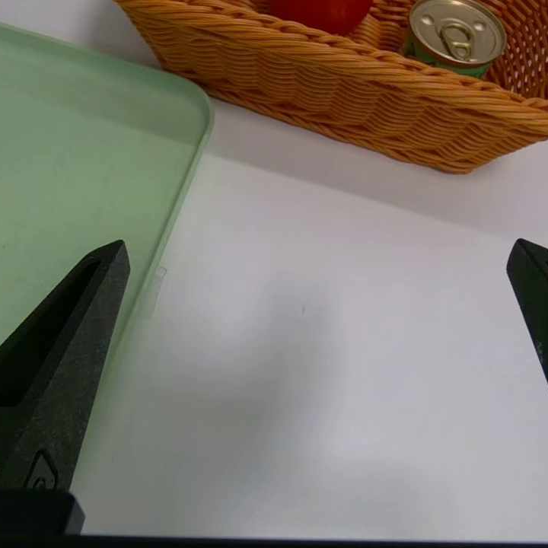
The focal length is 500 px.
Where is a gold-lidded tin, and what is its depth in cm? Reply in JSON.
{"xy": [457, 35], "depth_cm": 32.8}
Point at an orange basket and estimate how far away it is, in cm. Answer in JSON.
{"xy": [336, 84], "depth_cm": 27.6}
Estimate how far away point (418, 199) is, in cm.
32.1
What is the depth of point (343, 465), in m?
0.237
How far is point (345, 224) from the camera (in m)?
0.302
